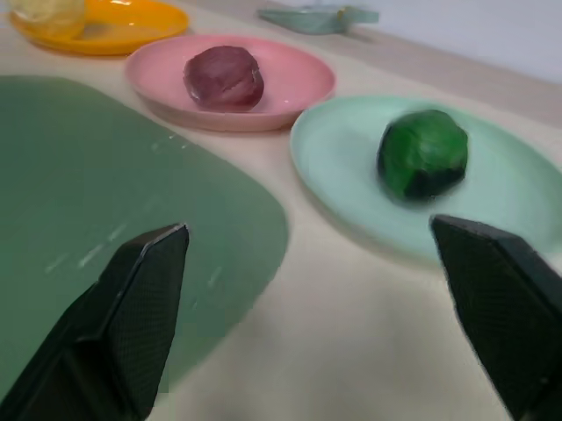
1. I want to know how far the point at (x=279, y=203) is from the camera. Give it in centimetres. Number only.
22.1
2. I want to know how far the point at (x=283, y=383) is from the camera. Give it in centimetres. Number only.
13.9
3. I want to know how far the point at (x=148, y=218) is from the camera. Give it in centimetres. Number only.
19.6
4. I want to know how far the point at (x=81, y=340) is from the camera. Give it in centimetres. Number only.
5.5
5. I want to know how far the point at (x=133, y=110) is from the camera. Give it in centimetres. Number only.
29.0
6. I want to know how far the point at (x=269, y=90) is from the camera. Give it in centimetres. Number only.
33.5
